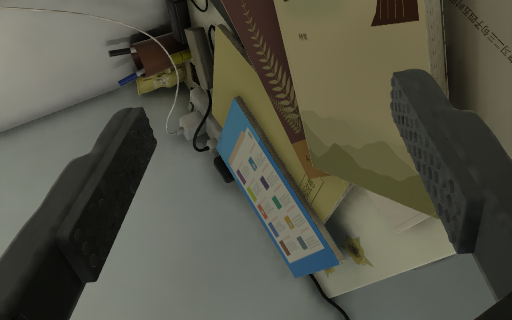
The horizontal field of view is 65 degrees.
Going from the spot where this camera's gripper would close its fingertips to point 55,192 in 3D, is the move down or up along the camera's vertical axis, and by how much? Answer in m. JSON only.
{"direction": "down", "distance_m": 0.025}

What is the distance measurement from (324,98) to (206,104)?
475mm

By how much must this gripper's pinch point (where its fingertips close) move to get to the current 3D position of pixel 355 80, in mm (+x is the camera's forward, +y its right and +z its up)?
(177, 74, 45)

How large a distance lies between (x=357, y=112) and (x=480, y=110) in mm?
88

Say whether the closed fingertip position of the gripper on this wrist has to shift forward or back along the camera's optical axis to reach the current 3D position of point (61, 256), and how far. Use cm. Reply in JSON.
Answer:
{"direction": "back", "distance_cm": 4.5}

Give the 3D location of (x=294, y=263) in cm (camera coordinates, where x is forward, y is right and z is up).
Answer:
(69.0, 6.6, -17.9)

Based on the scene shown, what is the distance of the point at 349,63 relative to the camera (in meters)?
0.308

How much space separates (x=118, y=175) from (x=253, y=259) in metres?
0.677

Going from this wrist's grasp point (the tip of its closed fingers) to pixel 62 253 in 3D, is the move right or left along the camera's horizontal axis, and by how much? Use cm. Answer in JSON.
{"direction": "left", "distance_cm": 4.6}

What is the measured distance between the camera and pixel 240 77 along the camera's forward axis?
57.6 centimetres

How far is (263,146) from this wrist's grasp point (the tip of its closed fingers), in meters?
0.453

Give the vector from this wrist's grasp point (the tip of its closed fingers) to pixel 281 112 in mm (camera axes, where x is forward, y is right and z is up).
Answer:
(331, 26, 39)

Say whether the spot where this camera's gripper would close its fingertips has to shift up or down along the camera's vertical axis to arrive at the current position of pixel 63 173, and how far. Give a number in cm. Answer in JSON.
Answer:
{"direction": "down", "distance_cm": 2.0}

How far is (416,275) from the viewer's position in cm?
80.8

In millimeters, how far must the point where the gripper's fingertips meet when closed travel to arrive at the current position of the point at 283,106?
326

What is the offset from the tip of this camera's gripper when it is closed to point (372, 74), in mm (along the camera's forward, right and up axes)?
(158, 82, 46)

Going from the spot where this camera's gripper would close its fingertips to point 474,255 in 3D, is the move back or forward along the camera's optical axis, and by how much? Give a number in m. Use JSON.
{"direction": "back", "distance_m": 0.050}

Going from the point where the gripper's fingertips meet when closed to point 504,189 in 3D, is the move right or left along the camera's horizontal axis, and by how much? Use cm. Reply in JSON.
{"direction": "right", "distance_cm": 4.3}

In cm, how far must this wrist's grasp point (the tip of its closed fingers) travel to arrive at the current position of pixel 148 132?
4.1

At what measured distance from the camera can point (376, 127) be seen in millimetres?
314
